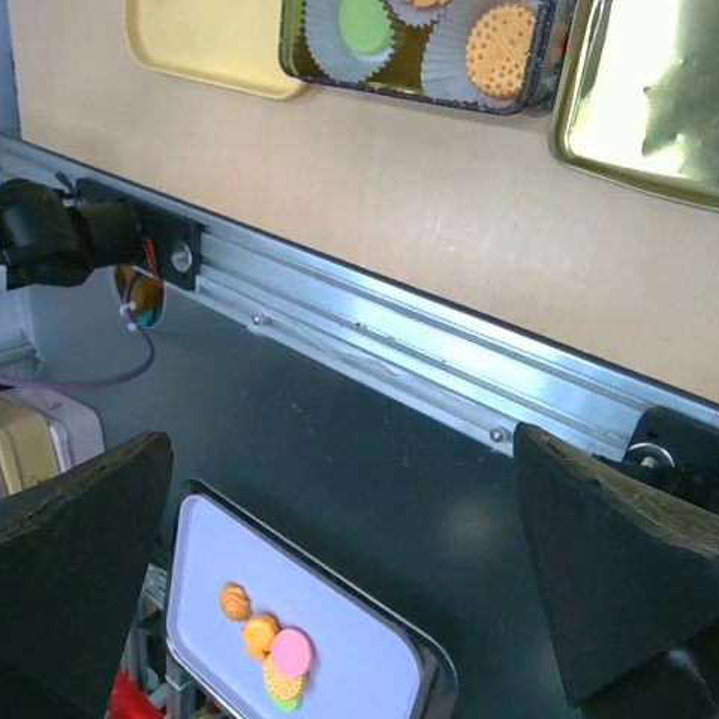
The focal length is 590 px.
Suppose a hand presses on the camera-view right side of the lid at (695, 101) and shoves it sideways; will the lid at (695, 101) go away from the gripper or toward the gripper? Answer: toward the gripper
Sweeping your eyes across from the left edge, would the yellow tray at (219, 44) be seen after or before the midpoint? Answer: before
